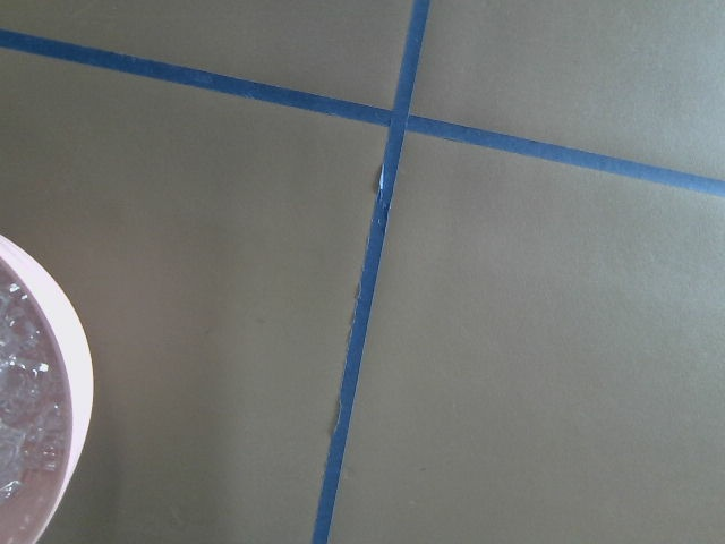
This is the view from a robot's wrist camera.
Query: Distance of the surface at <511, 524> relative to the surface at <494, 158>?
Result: 248 millimeters
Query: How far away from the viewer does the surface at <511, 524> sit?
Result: 359 millimeters
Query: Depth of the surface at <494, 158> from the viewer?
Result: 337 millimeters
